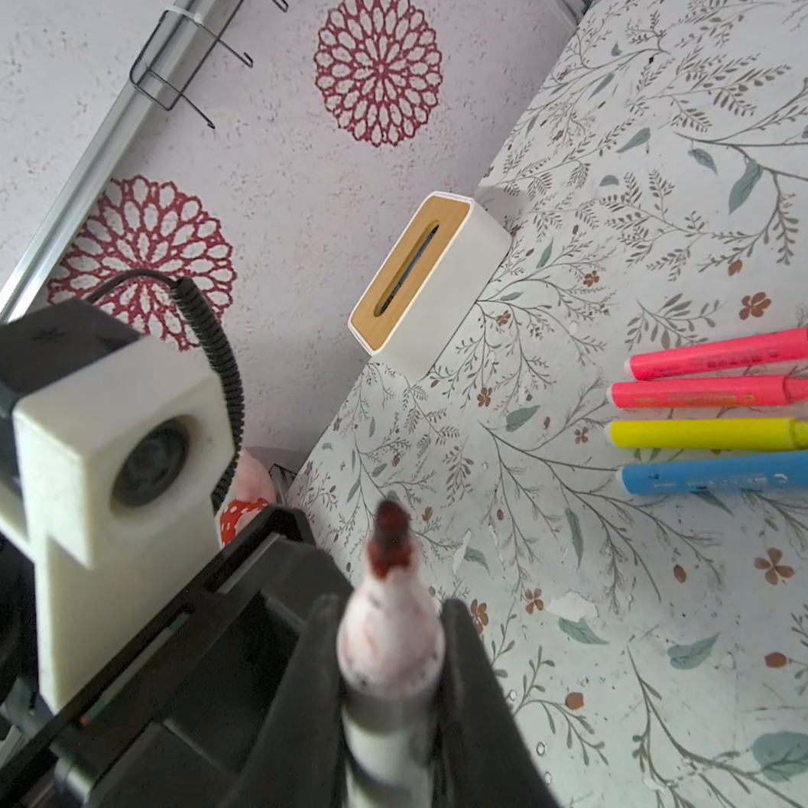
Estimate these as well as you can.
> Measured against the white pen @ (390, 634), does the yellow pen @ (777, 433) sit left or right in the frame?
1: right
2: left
1
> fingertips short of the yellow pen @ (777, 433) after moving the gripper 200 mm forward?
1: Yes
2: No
2
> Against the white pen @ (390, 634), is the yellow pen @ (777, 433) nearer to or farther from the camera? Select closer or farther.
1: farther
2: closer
1
